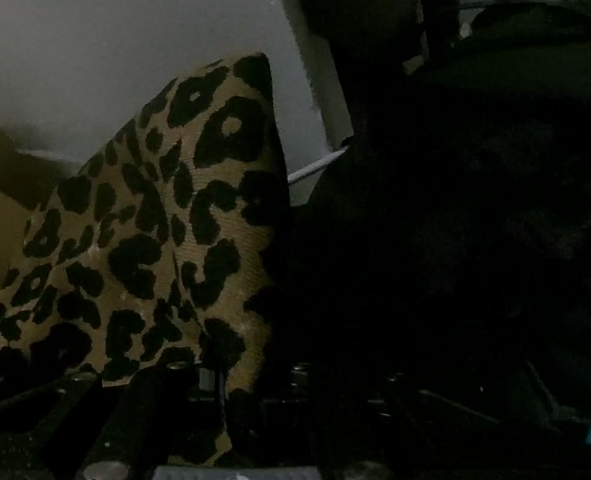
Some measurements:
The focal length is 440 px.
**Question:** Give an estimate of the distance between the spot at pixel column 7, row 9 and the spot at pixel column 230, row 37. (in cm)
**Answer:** Around 14.7 cm.

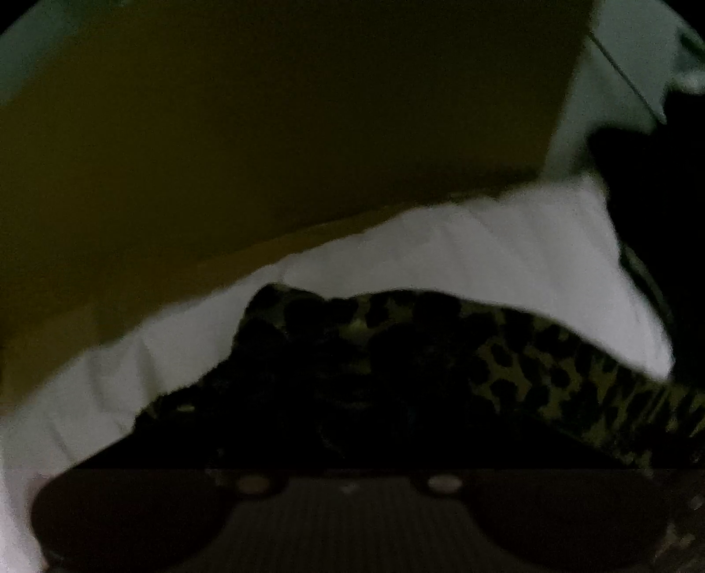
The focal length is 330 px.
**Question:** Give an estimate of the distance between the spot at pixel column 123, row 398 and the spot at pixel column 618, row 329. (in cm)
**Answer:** Around 36.6 cm.

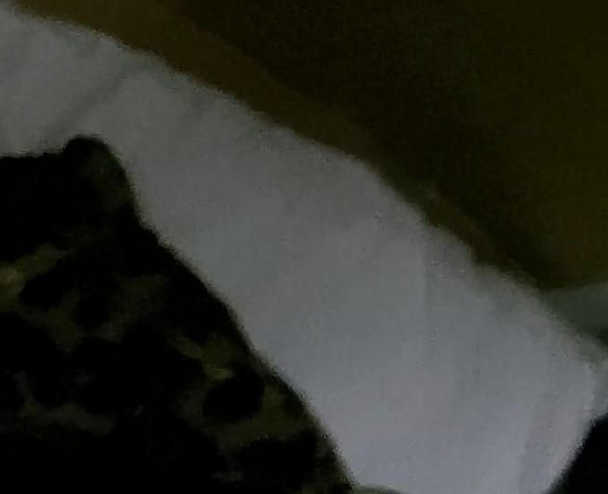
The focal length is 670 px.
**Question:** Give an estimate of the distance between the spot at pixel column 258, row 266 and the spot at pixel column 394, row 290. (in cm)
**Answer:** Around 5.4 cm.

